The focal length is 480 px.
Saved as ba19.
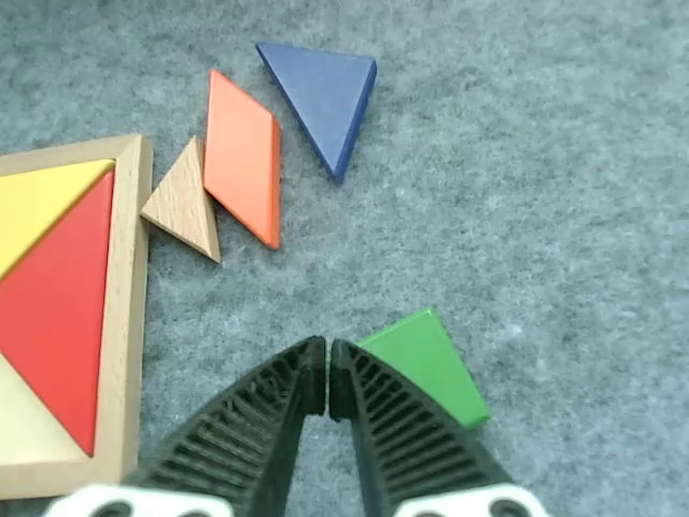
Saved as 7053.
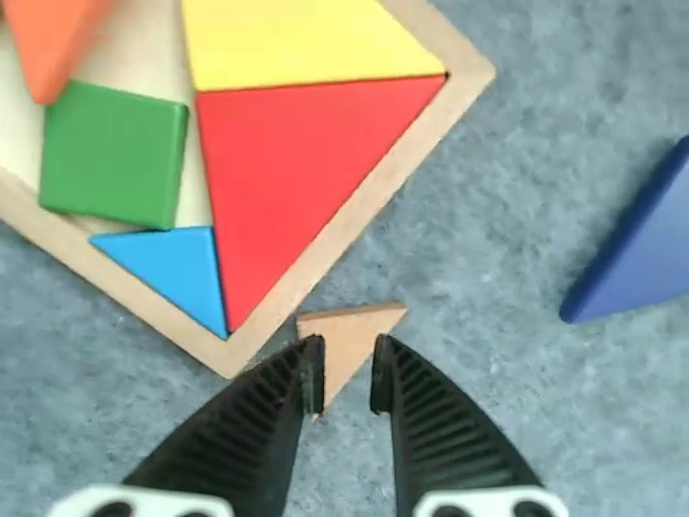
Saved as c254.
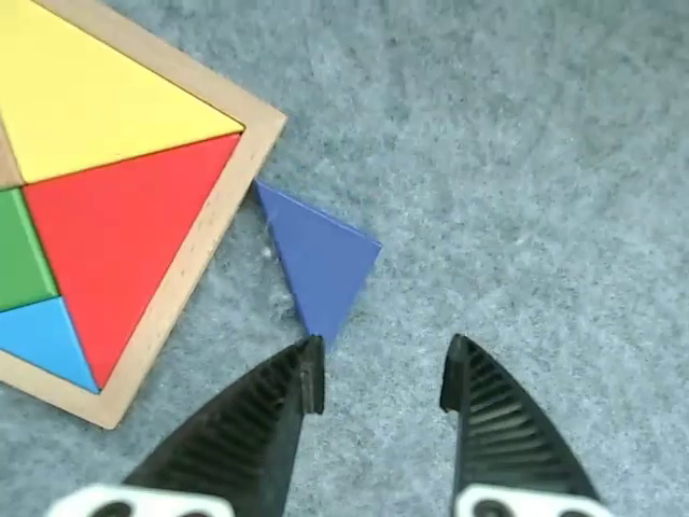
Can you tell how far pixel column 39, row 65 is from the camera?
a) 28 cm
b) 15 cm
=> b
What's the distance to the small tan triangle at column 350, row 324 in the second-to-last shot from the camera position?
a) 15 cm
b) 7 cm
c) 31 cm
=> a
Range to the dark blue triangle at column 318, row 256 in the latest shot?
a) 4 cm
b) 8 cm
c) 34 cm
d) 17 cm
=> d
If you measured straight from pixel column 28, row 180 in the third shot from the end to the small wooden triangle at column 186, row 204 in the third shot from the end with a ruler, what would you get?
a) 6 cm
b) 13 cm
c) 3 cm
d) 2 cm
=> a
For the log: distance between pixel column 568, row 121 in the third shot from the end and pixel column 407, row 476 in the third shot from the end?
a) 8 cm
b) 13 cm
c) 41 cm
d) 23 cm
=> b
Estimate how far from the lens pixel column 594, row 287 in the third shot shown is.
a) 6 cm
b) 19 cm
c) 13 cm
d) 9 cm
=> b
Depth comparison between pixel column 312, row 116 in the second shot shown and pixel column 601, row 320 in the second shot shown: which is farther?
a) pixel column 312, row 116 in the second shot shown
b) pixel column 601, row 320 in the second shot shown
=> b
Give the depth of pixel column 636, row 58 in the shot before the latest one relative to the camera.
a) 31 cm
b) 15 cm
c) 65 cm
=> b
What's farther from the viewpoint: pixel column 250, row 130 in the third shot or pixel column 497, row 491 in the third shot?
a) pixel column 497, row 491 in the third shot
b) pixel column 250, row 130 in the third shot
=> b
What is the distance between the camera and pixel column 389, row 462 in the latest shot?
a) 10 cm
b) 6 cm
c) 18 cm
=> c
